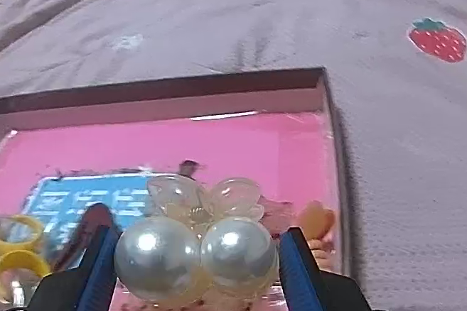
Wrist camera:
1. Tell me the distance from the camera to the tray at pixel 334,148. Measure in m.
Estimated at 0.256 meters.
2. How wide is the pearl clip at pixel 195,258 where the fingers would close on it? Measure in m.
Somewhere near 0.040 meters.
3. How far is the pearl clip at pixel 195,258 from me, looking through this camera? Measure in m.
That's 0.107 meters.
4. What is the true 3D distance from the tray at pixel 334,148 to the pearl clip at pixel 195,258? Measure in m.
Close to 0.172 meters.
